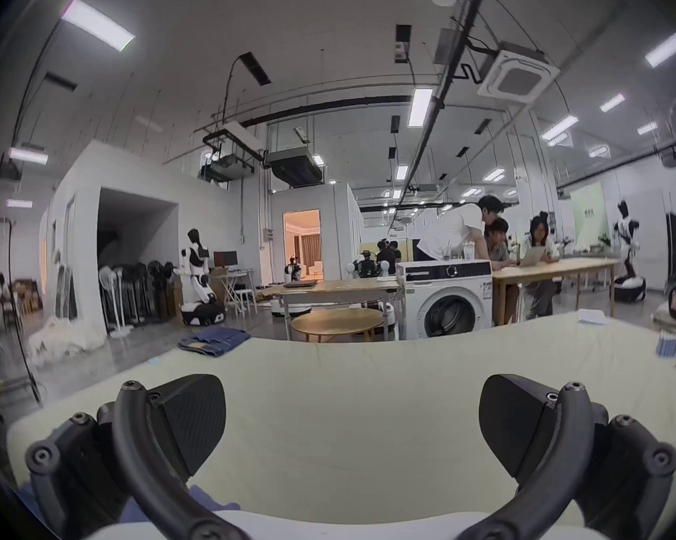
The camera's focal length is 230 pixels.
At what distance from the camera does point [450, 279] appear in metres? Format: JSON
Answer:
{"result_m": 1.25}
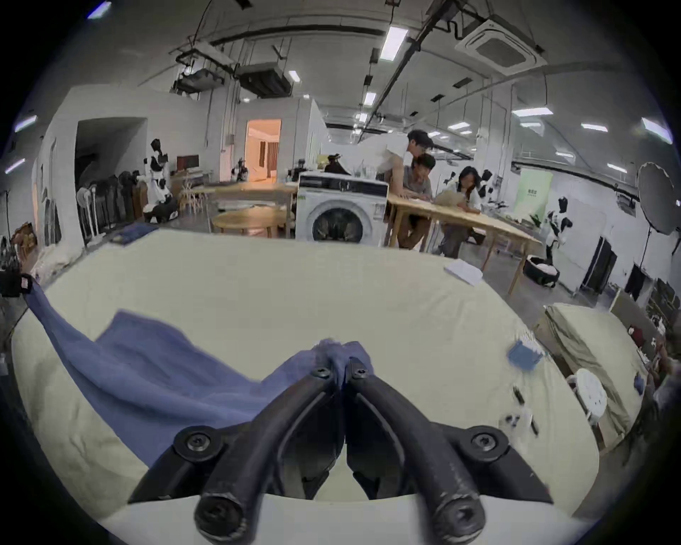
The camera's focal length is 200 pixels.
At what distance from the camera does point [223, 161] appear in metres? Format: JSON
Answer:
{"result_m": 4.64}
